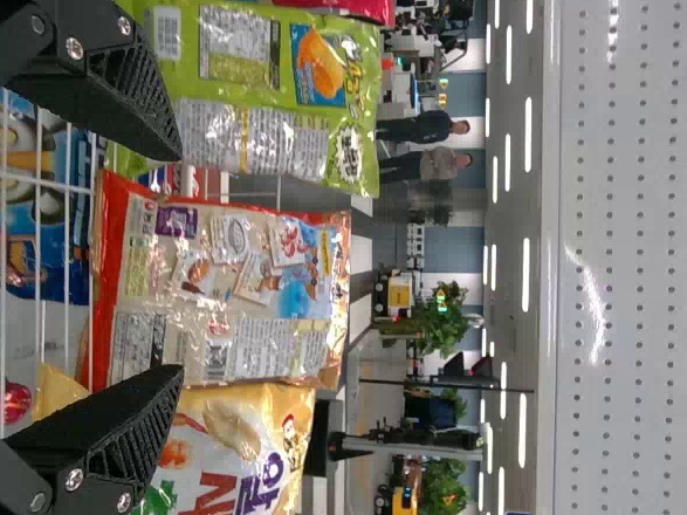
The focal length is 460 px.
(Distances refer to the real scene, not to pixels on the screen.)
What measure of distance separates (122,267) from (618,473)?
440 mm

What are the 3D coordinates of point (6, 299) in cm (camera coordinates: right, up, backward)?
(-28.5, -3.5, -39.7)

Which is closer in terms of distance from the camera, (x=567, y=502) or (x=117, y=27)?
(x=117, y=27)

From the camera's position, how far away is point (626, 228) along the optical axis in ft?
1.27

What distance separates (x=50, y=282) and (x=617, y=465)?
1.707 feet

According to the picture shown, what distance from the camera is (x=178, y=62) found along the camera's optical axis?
36.3cm

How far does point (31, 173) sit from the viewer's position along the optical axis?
16.03 inches

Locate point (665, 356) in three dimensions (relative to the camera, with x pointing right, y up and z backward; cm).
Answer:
(27.4, -8.5, -38.0)

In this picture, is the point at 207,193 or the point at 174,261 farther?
the point at 207,193

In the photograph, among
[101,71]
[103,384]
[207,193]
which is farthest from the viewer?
[207,193]

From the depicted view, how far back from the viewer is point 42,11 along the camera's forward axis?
0.10 meters

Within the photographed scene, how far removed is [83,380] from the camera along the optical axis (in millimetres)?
345

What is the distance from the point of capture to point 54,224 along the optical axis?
1.351 ft

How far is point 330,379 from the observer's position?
438 mm

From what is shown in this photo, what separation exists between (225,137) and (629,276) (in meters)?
0.36

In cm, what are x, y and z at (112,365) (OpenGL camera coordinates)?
(-16.9, -8.0, -34.1)

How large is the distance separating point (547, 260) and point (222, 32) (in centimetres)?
33.1

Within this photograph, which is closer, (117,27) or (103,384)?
(117,27)

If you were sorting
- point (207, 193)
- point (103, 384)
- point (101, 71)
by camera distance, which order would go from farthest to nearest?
point (207, 193)
point (103, 384)
point (101, 71)

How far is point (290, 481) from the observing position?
1.295 ft

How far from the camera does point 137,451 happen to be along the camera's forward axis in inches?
4.09

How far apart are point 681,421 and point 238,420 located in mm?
369

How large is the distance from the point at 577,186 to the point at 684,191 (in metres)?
0.09
